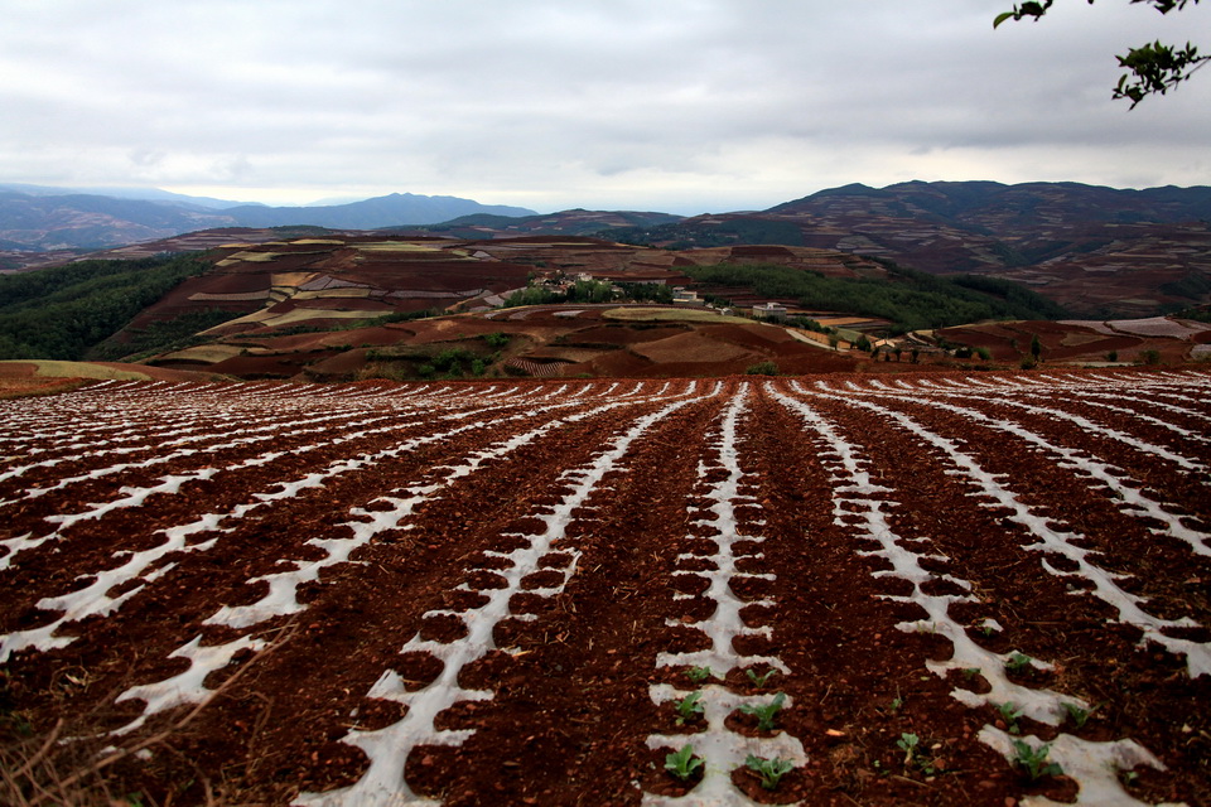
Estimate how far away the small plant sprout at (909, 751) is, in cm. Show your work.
Edges: (907, 732), (907, 766)
Real span ~ 20.5 cm
Apparent span = 766 - 732 = 34 px
Focal length ~ 580 px
Distance = focal length * real span / apparent span = 580 * 20.5 / 34 = 349.7 cm
